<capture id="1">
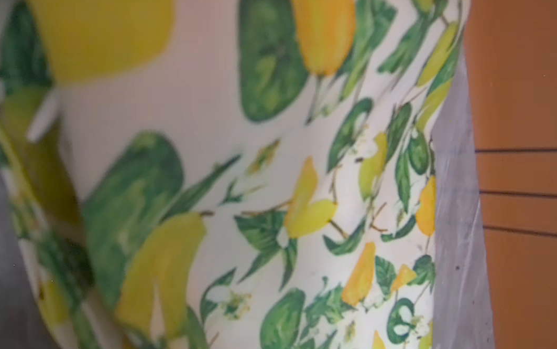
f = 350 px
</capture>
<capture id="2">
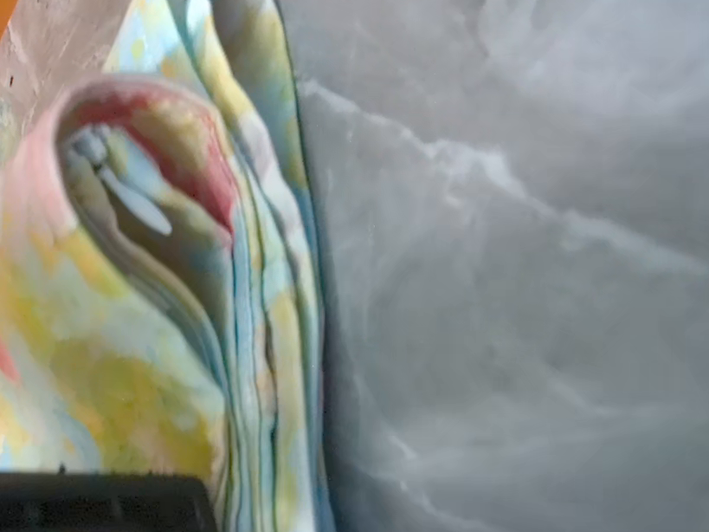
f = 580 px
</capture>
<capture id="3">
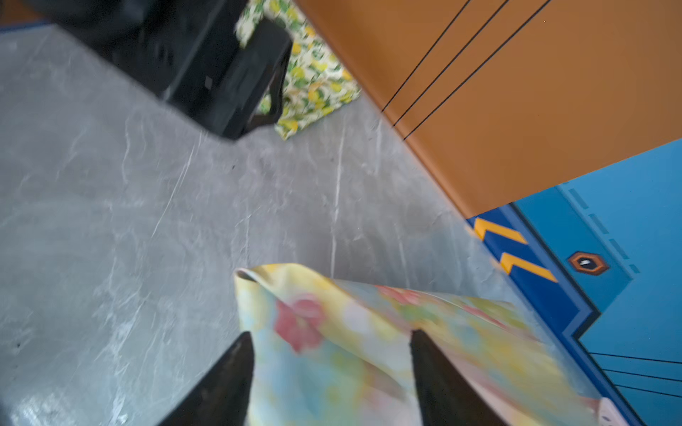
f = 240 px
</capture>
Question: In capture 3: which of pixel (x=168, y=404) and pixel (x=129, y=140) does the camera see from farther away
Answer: pixel (x=129, y=140)

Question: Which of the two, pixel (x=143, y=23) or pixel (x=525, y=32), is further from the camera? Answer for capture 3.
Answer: pixel (x=525, y=32)

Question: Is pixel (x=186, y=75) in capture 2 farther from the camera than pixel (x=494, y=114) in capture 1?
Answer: No.

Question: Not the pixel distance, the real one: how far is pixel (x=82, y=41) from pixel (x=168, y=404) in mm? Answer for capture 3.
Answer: 281

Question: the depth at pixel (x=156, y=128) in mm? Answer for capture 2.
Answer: 125

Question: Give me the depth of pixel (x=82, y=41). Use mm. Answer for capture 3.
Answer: 98

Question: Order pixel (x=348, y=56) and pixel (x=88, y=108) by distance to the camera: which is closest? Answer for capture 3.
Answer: pixel (x=88, y=108)

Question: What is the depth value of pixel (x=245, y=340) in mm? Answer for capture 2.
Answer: 114

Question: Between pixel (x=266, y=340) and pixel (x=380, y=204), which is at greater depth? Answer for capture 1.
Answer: pixel (x=380, y=204)

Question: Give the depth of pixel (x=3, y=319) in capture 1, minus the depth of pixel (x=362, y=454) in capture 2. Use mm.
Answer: -39

